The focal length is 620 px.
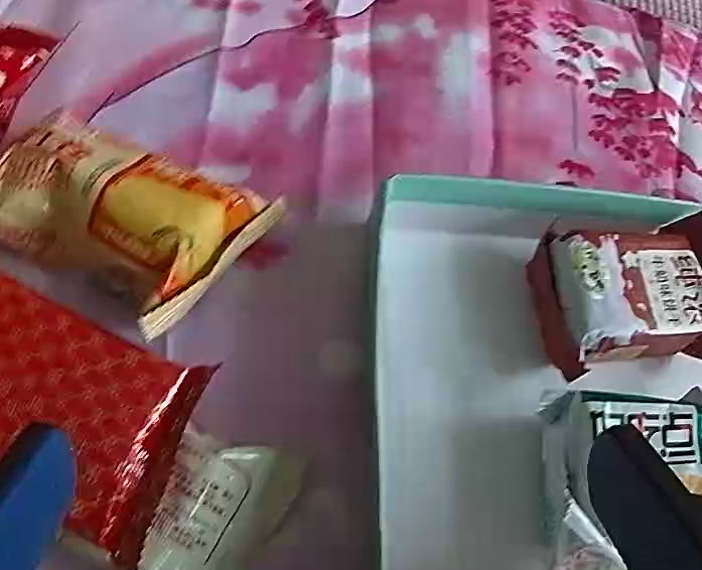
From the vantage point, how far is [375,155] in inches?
9.18

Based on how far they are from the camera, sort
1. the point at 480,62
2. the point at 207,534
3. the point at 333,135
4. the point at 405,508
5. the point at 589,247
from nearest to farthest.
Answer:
the point at 207,534 < the point at 405,508 < the point at 589,247 < the point at 333,135 < the point at 480,62

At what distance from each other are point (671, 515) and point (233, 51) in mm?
232

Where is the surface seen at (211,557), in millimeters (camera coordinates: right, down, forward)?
(-39, 78, 160)

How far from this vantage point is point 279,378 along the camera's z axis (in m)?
0.193

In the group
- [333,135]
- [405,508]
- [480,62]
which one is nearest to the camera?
[405,508]

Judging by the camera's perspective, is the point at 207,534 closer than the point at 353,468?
Yes

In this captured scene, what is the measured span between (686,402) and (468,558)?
8.7 cm

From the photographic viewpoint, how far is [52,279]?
0.620 feet

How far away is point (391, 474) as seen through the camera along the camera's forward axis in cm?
18.5

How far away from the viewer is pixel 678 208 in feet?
0.704

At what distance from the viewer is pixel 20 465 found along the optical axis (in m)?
0.086

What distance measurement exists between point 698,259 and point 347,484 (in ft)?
0.504

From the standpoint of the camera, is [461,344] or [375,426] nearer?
[375,426]

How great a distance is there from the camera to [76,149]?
17.0cm

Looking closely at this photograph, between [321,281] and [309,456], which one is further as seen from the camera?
[321,281]

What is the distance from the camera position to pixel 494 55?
270mm

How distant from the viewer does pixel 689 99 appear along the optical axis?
0.286 meters

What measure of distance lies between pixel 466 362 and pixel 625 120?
15.6 cm

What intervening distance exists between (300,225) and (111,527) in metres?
0.121

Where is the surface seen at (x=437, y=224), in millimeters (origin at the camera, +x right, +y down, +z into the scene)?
(31, -21, 218)

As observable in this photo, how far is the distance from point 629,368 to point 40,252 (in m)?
0.210

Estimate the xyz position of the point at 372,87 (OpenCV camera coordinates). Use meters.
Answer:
(0.009, -0.082, 0.248)
